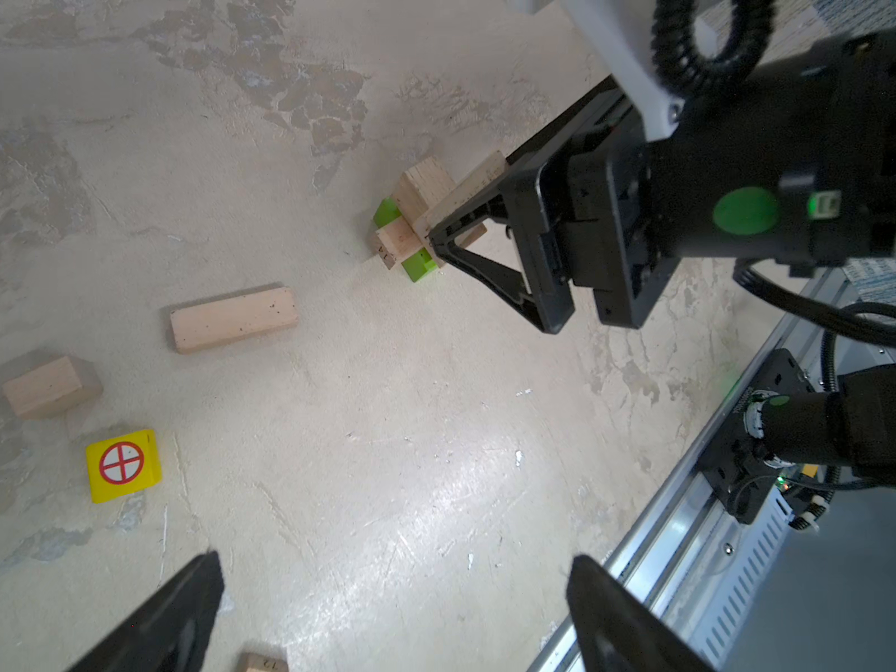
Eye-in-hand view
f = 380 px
Query: What's the approach distance from the fingertips to the green block @ column 418, row 264, in cm?
Result: 21.5
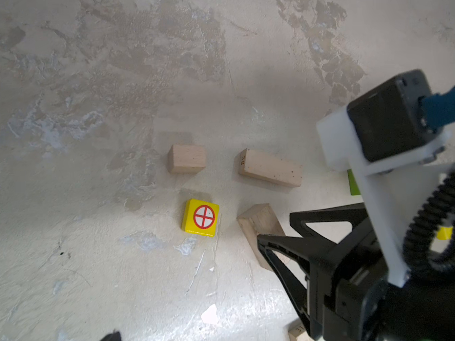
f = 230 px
Query: What's the approach distance from the fingertips to the yellow cube @ column 201, row 212, in cm?
Result: 12.2
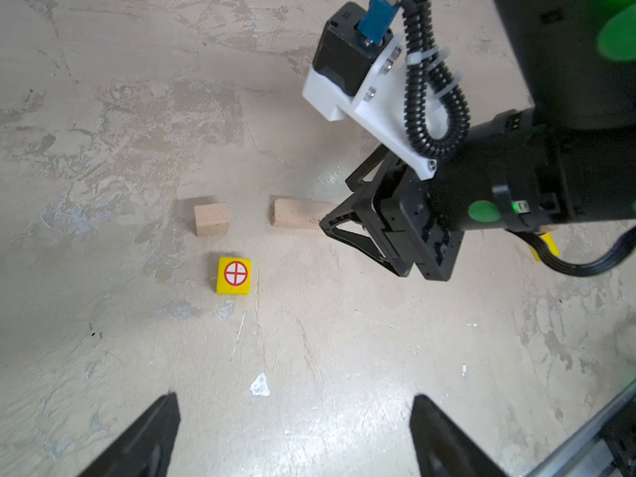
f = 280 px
Query: What's the approach distance from the fingertips to the yellow cube @ column 234, row 277, in cm?
Result: 14.3
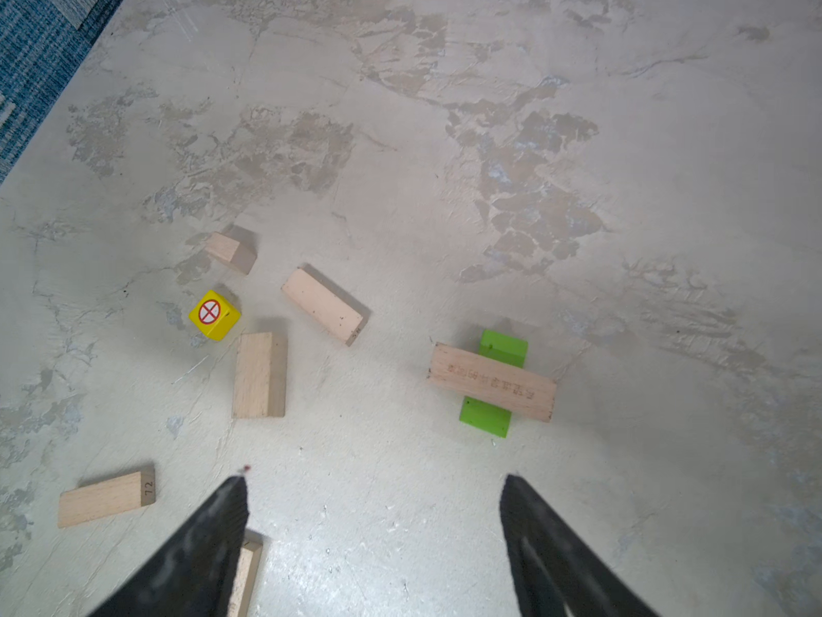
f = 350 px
Query: What's the approach distance from the fingertips to the red-marked yellow cube, in cm?
Result: 19.8
